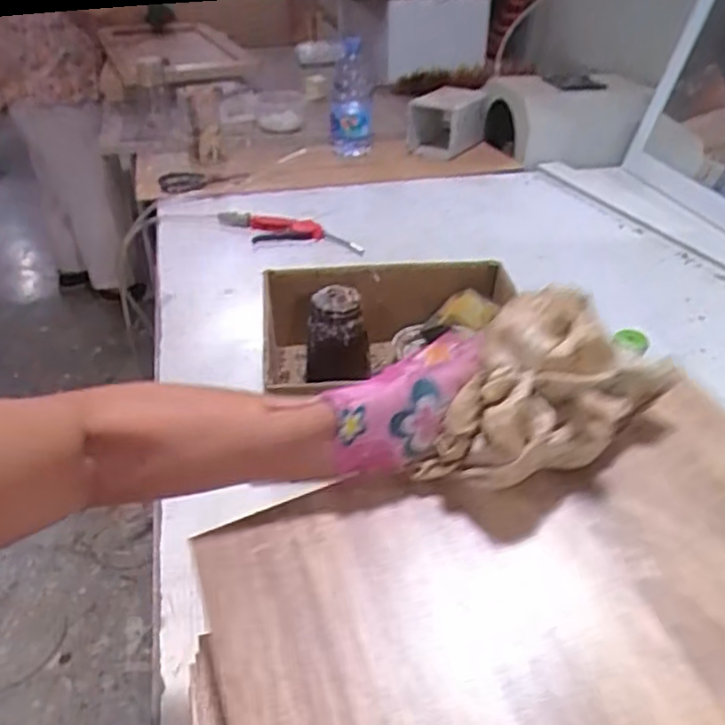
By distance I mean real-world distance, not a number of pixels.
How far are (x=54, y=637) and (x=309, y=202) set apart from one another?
1.14m

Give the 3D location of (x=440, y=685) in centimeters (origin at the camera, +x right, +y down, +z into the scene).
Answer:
(3.9, 16.3, 34.3)

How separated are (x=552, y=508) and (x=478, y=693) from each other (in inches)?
4.71

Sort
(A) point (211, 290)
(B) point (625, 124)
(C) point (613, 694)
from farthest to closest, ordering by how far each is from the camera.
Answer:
(B) point (625, 124) > (A) point (211, 290) > (C) point (613, 694)

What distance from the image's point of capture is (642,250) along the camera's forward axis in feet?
3.95

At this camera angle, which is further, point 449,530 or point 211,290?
point 211,290

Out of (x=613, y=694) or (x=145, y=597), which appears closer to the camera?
(x=613, y=694)

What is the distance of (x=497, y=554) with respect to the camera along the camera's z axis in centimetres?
39.2

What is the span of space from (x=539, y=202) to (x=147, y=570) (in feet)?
4.12

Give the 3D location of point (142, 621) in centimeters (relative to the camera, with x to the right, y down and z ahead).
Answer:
(-50.9, 59.9, 157.6)

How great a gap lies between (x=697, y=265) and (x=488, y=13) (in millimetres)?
1283

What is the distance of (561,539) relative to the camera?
1.288 ft

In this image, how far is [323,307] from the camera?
2.460ft

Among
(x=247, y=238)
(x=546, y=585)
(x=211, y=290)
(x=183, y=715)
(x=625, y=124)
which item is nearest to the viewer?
(x=546, y=585)

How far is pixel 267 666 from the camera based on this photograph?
14.10 inches

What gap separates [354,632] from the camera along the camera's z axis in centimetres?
36.8

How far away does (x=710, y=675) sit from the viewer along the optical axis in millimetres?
332

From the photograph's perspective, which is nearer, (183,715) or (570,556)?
(570,556)

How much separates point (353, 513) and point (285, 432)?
67mm

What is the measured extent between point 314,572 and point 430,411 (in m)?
0.12

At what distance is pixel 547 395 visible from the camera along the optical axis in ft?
1.33

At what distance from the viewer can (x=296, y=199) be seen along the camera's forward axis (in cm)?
136.0

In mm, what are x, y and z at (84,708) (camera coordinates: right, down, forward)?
(-591, 737, 1450)
